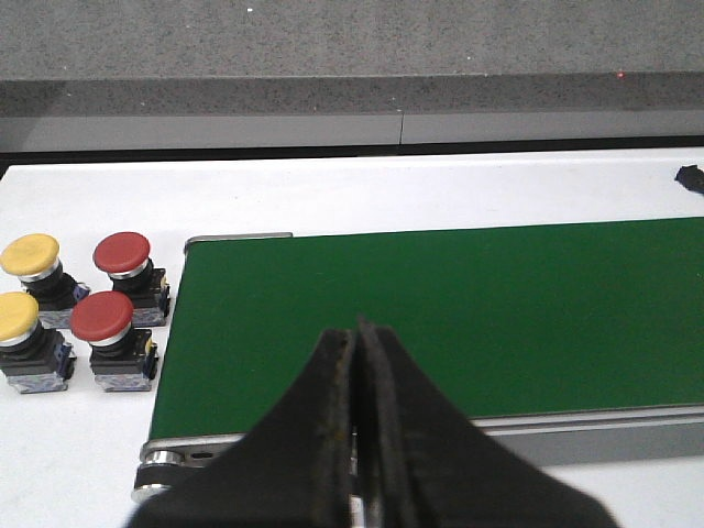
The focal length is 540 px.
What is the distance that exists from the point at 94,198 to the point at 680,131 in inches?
24.00

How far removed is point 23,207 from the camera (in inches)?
20.42

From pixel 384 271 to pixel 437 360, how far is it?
7.6 centimetres

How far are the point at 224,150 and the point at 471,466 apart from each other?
1.799 ft

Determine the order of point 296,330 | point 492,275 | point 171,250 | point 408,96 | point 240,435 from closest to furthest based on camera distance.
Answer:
point 240,435 < point 296,330 < point 492,275 < point 171,250 < point 408,96

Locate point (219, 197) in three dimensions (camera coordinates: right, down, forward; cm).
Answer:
(-13.1, -4.1, 53.0)

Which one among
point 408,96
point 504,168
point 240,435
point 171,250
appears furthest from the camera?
point 504,168

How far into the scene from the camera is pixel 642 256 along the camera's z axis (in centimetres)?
38.4

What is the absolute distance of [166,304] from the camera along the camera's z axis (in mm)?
424

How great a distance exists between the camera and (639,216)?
512 millimetres

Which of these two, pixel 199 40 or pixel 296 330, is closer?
pixel 296 330

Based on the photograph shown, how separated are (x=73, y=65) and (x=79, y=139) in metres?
0.075

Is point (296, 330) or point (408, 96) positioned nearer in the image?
point (296, 330)

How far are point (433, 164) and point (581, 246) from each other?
0.213 meters

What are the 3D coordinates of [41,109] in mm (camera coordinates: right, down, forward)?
(-301, -126, 526)

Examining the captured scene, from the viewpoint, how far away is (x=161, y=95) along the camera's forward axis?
51.7 centimetres

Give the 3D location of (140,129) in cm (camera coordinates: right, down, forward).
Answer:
(-21.6, -11.2, 55.1)

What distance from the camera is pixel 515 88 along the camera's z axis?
52.7 centimetres

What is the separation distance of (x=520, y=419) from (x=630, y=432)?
7.5cm

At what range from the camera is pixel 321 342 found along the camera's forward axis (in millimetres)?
111

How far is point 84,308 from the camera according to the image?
342 mm

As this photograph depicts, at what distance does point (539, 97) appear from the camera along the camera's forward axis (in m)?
0.537

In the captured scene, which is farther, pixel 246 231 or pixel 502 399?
pixel 246 231
